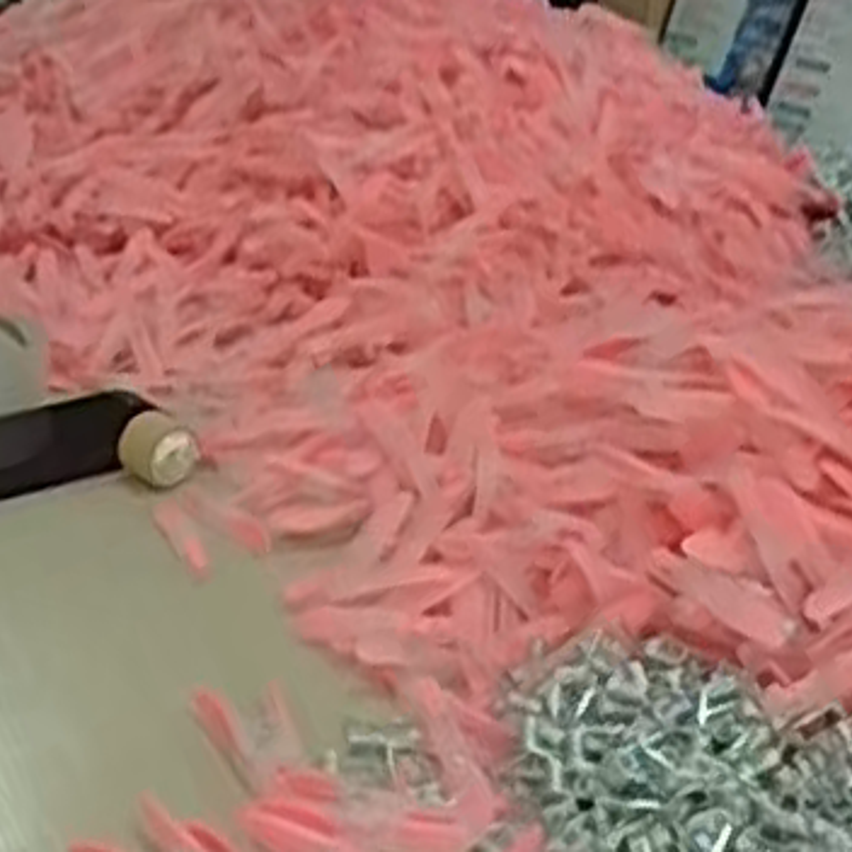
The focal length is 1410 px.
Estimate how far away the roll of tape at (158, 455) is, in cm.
74.8
